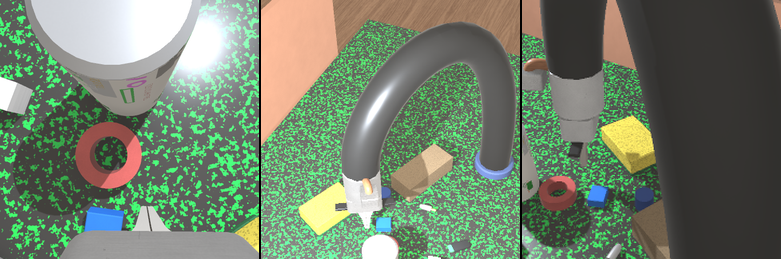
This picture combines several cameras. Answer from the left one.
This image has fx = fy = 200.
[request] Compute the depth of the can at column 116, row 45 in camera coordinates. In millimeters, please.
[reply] 71 millimeters.
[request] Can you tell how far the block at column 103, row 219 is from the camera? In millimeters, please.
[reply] 173 millimeters.
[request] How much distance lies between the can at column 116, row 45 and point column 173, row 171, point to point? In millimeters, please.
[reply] 143 millimeters.
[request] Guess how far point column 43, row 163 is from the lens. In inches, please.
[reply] 7.6 inches.
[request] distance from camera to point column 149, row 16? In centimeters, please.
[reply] 7.1 centimeters.
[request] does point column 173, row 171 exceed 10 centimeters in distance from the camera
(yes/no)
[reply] Yes.
